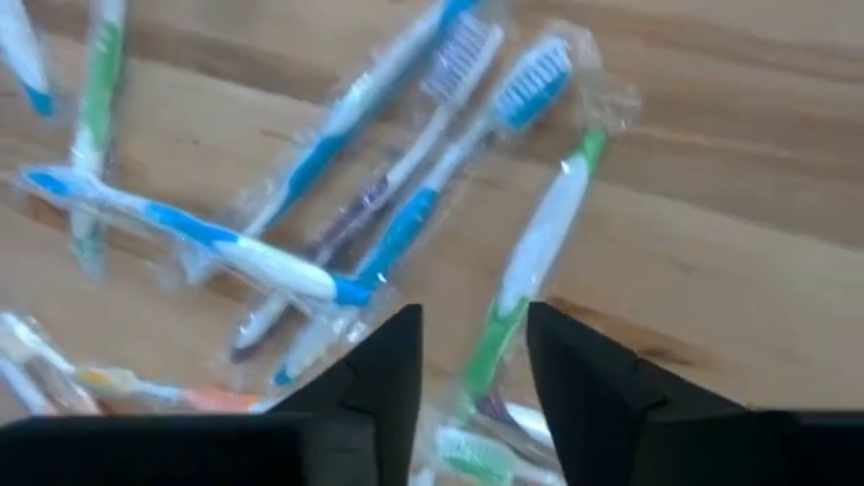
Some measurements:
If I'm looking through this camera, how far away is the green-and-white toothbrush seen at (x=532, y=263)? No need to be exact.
Estimated at 156 millimetres.
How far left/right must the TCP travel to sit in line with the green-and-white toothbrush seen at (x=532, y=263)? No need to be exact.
My estimate is 22 millimetres to the right.
